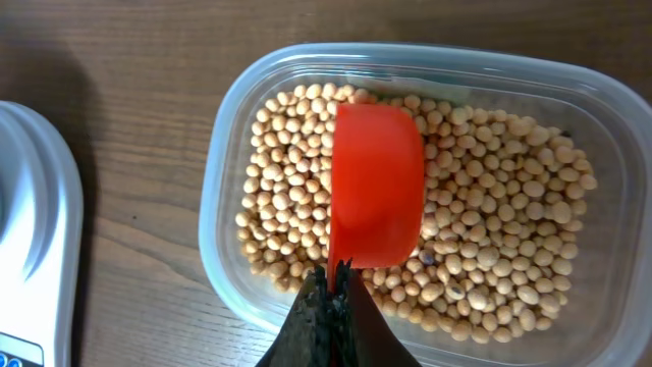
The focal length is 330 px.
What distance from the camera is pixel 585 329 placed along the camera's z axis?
0.114m

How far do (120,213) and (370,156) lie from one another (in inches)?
8.11

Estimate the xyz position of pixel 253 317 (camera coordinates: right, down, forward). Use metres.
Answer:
(-0.028, 0.055, 0.132)

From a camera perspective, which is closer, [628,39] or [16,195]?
[628,39]

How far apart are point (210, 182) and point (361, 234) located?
0.070m

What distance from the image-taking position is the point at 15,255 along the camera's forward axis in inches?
8.23

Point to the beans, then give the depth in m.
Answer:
(489, 234), 0.136 m

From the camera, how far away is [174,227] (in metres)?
0.224

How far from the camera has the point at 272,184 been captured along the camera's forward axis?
148 millimetres

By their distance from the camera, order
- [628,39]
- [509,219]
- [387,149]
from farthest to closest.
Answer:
1. [628,39]
2. [509,219]
3. [387,149]

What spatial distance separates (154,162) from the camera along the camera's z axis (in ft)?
0.746

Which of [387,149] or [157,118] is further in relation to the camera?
[157,118]

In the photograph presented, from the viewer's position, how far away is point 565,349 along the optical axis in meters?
0.115

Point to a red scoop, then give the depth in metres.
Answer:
(376,184), 0.105 metres

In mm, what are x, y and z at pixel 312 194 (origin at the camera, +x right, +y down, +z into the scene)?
(-5, 6, 150)

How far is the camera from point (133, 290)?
23.2 centimetres

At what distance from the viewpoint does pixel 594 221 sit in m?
0.120

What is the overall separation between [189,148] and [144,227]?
0.066 metres

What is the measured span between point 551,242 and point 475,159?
0.043 m

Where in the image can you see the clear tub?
(219,205)
